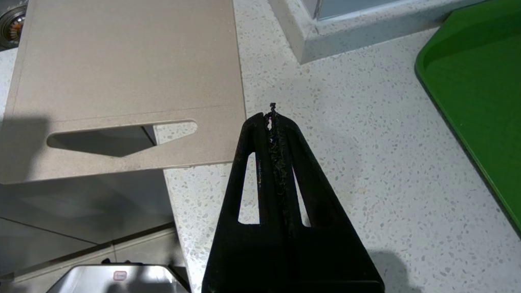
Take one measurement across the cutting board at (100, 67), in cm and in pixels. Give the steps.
Actual size: about 25.8 cm
Opposite edges: (15, 67), (239, 67)
Size in the image = 239 - 15 = 224 px
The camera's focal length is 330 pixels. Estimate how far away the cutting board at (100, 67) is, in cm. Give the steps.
Depth = focal length * actual size / size in the image = 330 * 25.8 / 224 = 38.0 cm
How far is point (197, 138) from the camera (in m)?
0.338
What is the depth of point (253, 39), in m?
0.393
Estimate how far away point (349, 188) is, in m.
0.320
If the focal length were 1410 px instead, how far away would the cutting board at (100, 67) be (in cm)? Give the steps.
Depth = focal length * actual size / size in the image = 1410 * 25.8 / 224 = 162.4 cm
